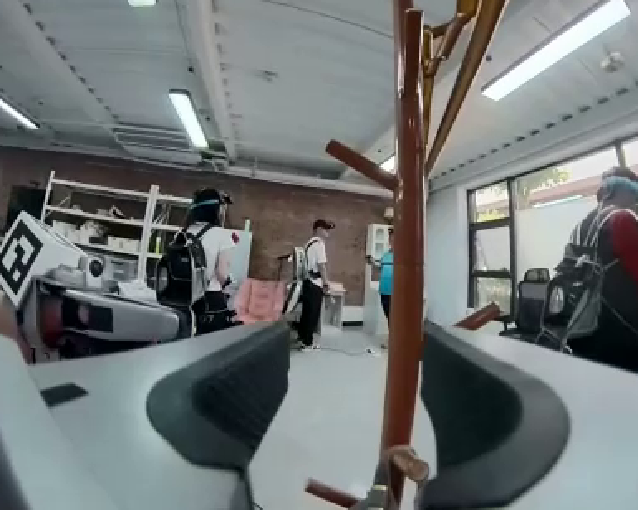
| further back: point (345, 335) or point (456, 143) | Point (345, 335) |
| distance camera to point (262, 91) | 2.32 metres |
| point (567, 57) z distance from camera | 1.03 metres |
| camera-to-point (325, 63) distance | 1.81 metres |
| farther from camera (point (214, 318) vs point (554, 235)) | Point (554, 235) |
